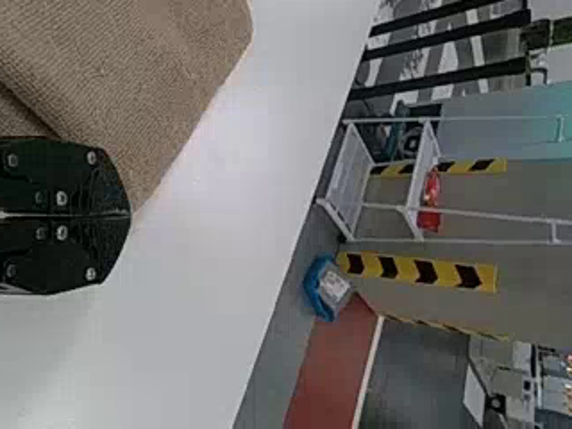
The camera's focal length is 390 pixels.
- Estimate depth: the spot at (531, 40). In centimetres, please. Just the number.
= 725.2
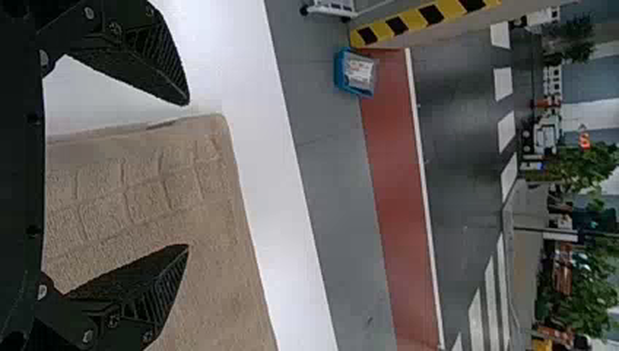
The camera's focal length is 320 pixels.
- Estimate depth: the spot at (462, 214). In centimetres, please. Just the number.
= 368.5
